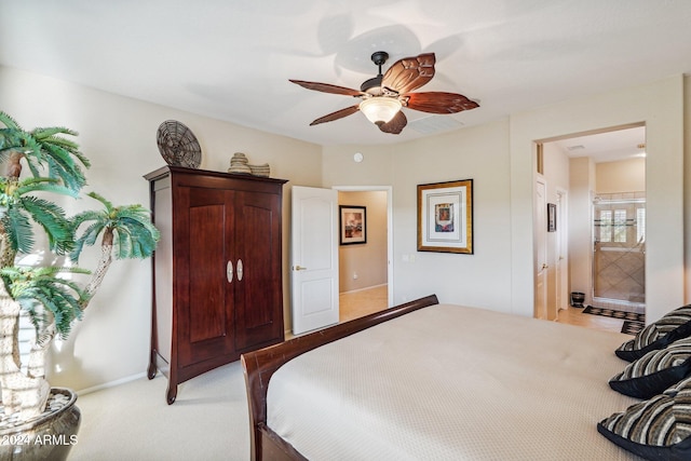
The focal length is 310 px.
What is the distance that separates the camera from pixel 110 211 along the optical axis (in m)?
2.26

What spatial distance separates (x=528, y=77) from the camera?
2533mm

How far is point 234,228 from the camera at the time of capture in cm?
292

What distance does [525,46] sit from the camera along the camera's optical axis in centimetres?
210

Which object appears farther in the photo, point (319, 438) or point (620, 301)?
point (620, 301)

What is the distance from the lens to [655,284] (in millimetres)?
2600

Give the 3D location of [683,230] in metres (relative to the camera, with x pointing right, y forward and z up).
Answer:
(2.72, 2.51, 0.00)

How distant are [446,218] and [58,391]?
394 centimetres

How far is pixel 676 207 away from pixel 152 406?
4.47 metres

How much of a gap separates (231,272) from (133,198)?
3.74 ft

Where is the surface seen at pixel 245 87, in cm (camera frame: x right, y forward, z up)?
(-86, 267, 122)

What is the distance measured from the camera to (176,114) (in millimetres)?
3139

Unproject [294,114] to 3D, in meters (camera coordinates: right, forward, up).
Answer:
(-0.54, 3.29, 1.22)

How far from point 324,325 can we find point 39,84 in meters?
3.74

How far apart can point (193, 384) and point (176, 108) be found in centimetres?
264

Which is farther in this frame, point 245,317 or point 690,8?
point 245,317

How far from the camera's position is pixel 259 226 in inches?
123

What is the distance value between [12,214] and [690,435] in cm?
295

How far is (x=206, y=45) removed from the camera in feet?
6.76

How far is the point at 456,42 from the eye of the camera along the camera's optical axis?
2.04 metres

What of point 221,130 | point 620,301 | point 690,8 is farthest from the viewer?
point 620,301

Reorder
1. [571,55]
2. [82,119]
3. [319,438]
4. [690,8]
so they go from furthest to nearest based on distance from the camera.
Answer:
1. [82,119]
2. [571,55]
3. [690,8]
4. [319,438]
